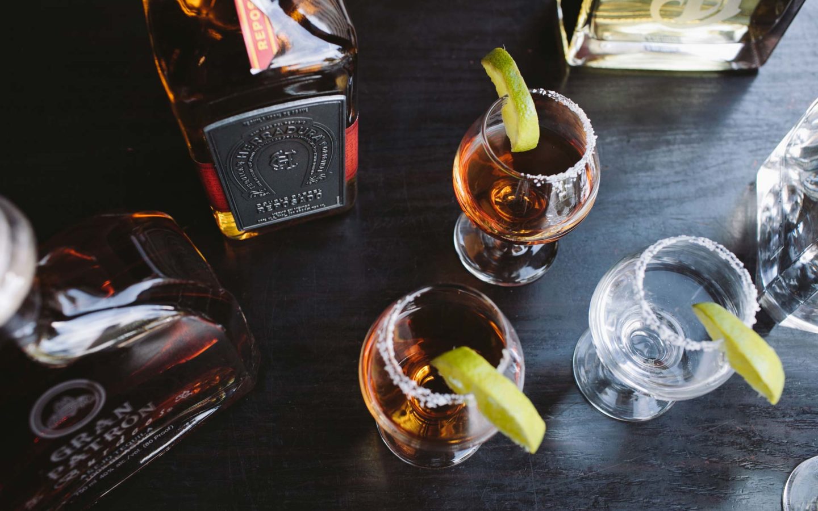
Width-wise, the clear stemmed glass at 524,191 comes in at 2.8 in.
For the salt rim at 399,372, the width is 1.9 in.
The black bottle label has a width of 2.5 in.
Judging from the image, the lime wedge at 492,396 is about 2.1 in long.
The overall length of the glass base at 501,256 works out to 2.0 in.
